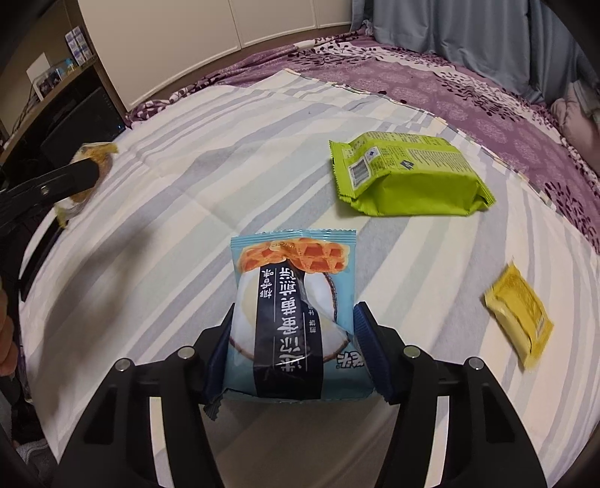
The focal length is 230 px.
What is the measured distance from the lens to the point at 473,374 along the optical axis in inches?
2.12

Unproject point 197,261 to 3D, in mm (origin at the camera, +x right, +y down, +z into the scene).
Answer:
(-77, 10, 161)

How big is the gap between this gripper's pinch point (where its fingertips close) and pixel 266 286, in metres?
0.036

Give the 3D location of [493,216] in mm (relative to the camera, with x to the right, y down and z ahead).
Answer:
(185, -30, 160)

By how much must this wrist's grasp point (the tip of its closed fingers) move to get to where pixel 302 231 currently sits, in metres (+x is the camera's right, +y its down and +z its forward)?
(0.001, -0.045, 0.003)

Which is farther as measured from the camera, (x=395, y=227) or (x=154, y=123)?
(x=154, y=123)

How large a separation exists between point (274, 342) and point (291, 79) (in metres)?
0.648

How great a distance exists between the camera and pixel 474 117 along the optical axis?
38.3cm

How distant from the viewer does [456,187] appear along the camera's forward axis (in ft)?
0.488

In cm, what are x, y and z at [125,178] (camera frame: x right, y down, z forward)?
(-24.3, -9.6, 24.5)

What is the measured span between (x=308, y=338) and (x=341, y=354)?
0.048 feet

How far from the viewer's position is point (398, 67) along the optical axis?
1.808ft

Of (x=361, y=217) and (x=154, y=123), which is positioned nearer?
(x=361, y=217)

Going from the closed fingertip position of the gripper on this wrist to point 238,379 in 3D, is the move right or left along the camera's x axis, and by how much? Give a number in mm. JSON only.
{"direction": "left", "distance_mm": 24}

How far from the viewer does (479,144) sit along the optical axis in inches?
12.76

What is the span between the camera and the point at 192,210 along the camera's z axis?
0.191m

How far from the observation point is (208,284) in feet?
0.490

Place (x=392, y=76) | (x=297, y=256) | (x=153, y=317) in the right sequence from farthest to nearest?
(x=392, y=76) → (x=153, y=317) → (x=297, y=256)

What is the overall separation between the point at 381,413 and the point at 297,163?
0.703 ft

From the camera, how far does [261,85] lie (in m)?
0.491

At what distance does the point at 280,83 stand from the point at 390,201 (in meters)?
0.529

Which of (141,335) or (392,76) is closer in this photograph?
(141,335)

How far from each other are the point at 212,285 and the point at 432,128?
44.6 centimetres

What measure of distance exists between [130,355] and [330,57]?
0.950 meters

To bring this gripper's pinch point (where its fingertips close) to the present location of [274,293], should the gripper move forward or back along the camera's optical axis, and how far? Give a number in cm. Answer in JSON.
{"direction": "back", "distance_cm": 2.9}

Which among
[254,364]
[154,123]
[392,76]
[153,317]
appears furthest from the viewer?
[392,76]

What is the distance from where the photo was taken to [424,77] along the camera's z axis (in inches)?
19.75
